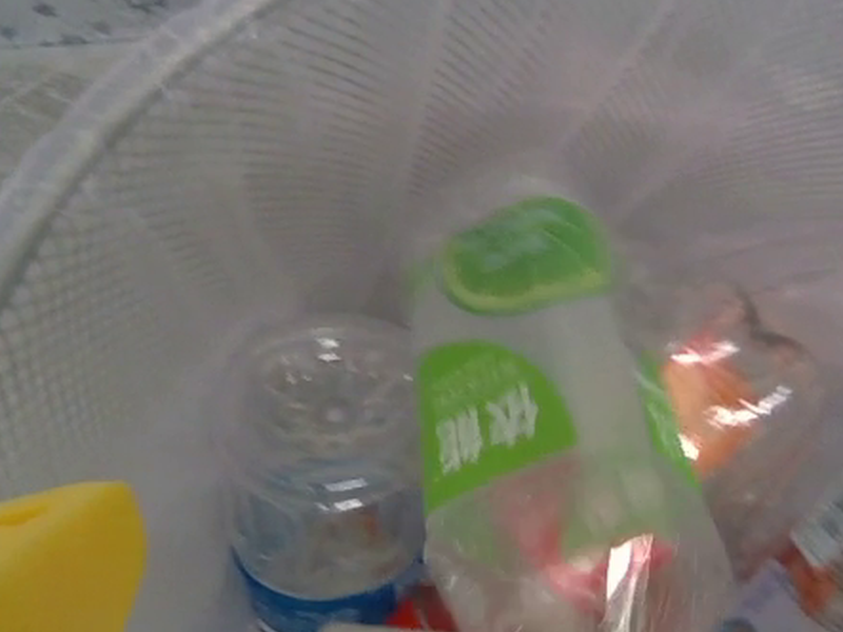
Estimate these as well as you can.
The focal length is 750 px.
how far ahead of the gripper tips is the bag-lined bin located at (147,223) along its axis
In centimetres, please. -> Approximately 5.4 cm.
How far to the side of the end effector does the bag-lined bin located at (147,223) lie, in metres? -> Estimate: 0.066 m left.
